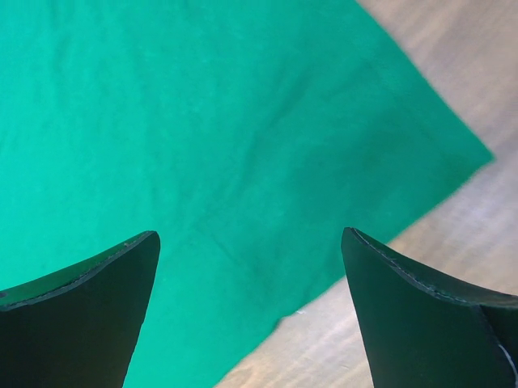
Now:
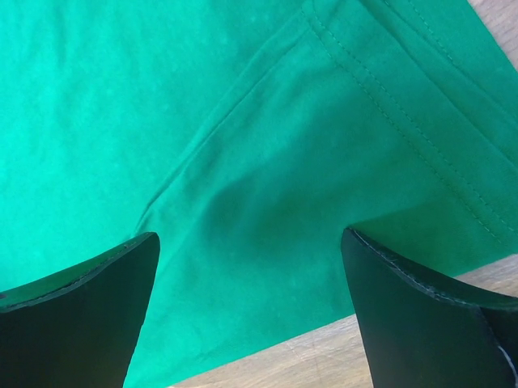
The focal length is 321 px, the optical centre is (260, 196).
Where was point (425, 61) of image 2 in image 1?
out of view
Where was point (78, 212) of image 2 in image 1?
[57, 138]
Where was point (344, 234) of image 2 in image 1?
on the gripper
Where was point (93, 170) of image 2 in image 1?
[66, 98]
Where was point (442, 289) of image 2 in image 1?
on the gripper
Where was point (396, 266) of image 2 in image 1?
on the gripper
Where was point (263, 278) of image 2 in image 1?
[181, 117]
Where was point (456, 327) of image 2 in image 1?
on the gripper
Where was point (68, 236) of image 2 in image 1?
[51, 165]
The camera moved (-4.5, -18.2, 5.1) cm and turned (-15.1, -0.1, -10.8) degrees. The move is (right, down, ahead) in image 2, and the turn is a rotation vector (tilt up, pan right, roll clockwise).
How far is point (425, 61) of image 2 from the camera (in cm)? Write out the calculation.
Match in image 1: out of view, so can't triangulate
Estimated depth ≈ 11.8 cm
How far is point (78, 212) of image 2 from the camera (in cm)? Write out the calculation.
Match in image 1: (57, 138)
Lens distortion: small
With the camera's turn undone = (57, 138) rotated by (15.1, 0.1, 10.8) degrees = (61, 2)
Parallax in y = 2 − 212 = -210 px
Pixels from centre = 2 − 196 = -194 px
Depth = (focal length × move down − pixels from centre × move ahead) ÷ parallax = (321 × (-18.2) − (-194) × 5.1) ÷ (-210) = (-5842.2 − (-989.4)) ÷ (-210) = -4852.8 ÷ (-210) = 23.1 cm
